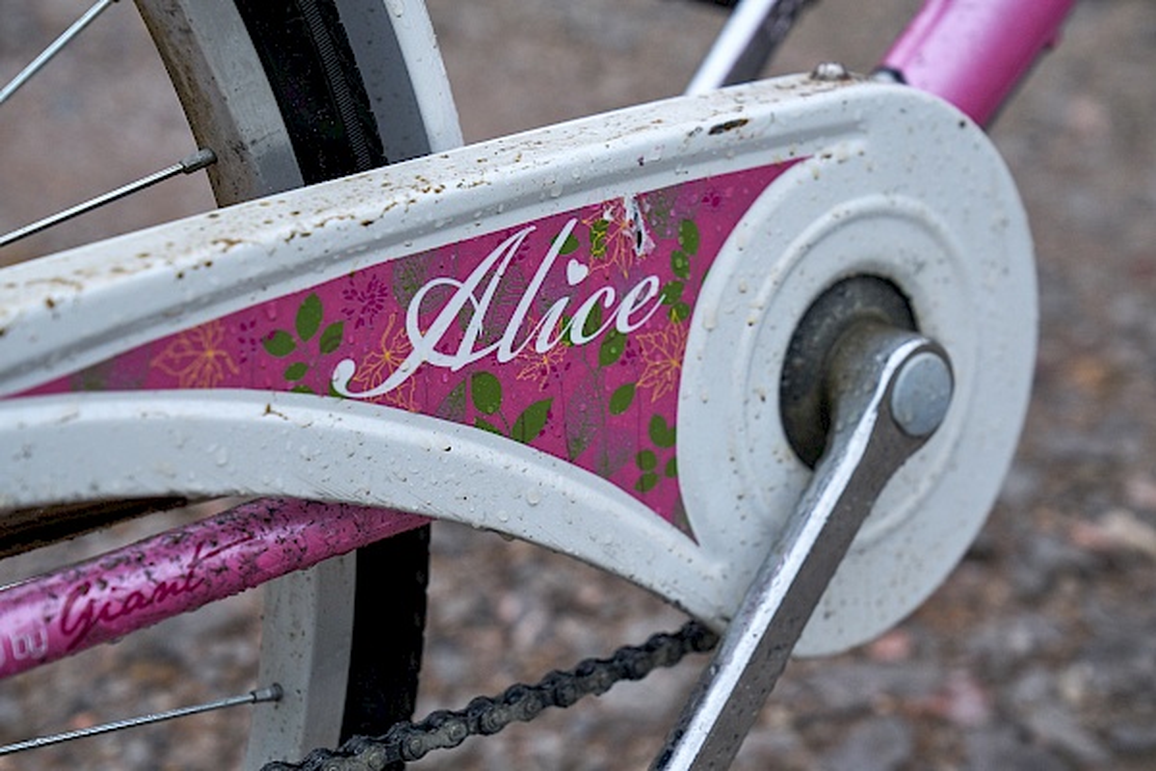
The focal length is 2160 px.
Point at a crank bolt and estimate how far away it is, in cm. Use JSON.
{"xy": [921, 394], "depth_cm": 60.2}
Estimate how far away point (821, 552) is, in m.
0.587
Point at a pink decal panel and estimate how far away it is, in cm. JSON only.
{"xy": [498, 332], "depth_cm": 53.6}
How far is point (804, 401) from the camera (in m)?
0.608
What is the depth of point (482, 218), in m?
0.524
